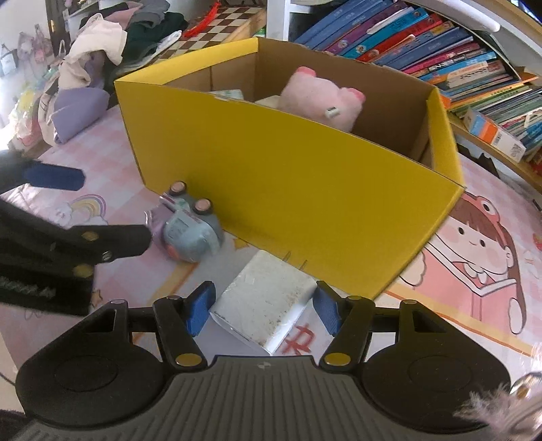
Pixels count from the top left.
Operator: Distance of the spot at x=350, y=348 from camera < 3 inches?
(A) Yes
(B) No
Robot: (A) Yes
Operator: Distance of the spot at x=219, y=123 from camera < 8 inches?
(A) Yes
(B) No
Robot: (A) Yes
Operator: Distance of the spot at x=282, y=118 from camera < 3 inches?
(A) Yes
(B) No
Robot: (B) No
